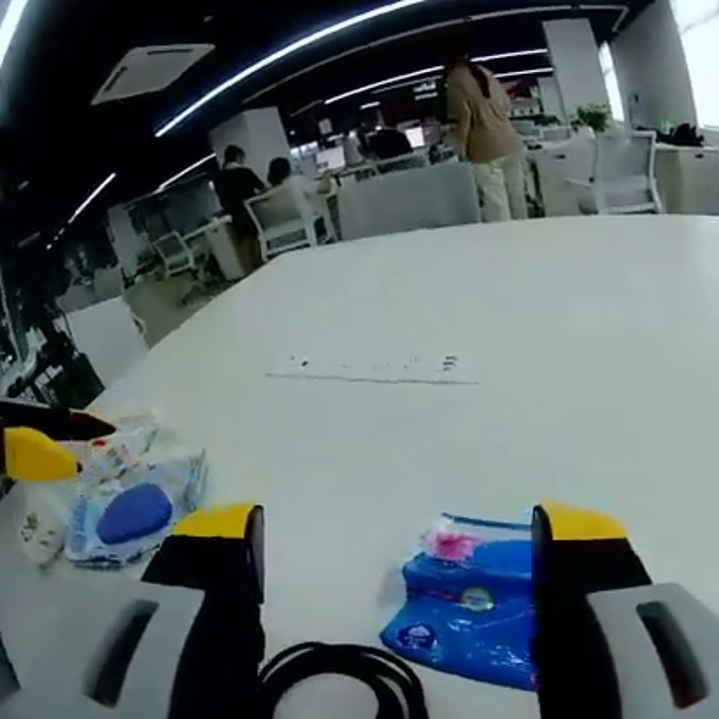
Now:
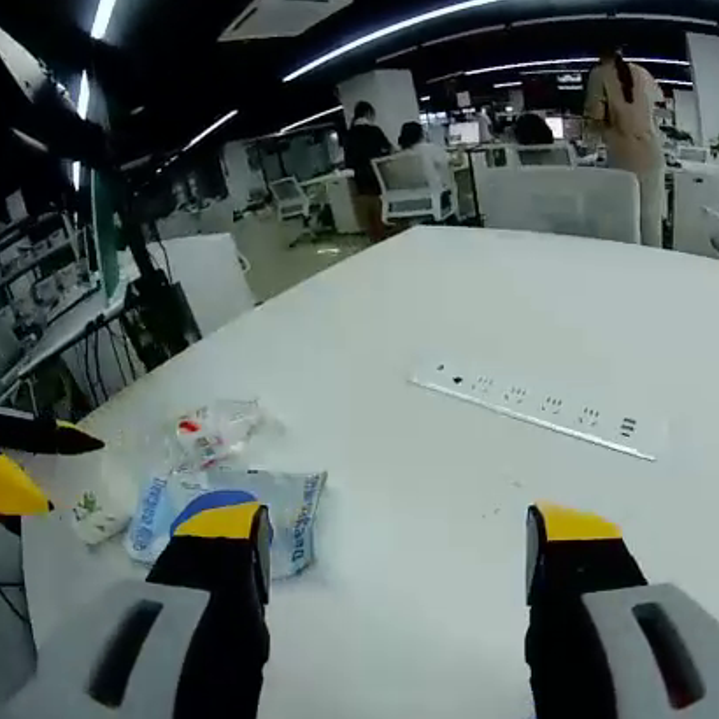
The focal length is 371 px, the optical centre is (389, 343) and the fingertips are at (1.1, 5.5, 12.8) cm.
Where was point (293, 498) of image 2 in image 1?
[184, 478]
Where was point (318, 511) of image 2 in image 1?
[204, 483]
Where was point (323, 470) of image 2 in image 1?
[202, 449]
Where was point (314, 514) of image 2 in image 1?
[201, 486]
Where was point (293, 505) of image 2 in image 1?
[184, 482]
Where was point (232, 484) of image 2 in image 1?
[138, 481]
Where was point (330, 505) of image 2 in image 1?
[212, 477]
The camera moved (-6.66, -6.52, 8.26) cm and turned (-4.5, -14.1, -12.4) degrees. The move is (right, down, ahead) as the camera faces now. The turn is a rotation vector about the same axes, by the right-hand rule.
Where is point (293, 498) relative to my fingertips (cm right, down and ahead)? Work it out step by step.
Same point in image 1: (184, 478)
Lens distortion: significant, but it mostly cancels in the depth
With the camera's turn undone = (184, 478) rotated by (4.5, 14.1, 12.4) degrees = (275, 402)
Parallax in y = 402 − 498 = -96 px
Pixels from centre = 402 − 343 = 59 px
Depth = (focal length × move down − pixels from centre × move ahead) ÷ parallax = (371 × (-6.52) − 59 × 8.26) ÷ (-96) = (-2418.92 − 487.34) ÷ (-96) = -2906.26 ÷ (-96) = 30.3 cm
Right of the camera ≈ -8.5 cm
Down from the camera ≈ 13.9 cm
Offset = (right, down, depth) − fingertips = (-8.5, 13.9, 30.3) − (1.1, 5.5, 12.8) = (-9.6, 8.4, 17.5) cm
Between the fingers? no
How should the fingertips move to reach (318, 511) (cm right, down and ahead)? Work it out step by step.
Same point in image 1: (204, 483)
Lens distortion: significant, but it mostly cancels in the depth
With the camera's turn undone = (204, 483) rotated by (4.5, 14.1, 12.4) degrees = (290, 411)
Parallax in y = 411 − 511 = -100 px
Pixels from centre = 411 − 343 = 68 px
Depth = (focal length × move down − pixels from centre × move ahead) ÷ parallax = (371 × (-6.52) − 68 × 8.26) ÷ (-100) = (-2418.92 − 561.68) ÷ (-100) = -2980.6 ÷ (-100) = 29.8 cm
Right of the camera ≈ -6.2 cm
Down from the camera ≈ 14.8 cm
Offset = (right, down, depth) − fingertips = (-6.2, 14.8, 29.8) − (1.1, 5.5, 12.8) = (-7.3, 9.3, 17.0) cm
Between the fingers? no
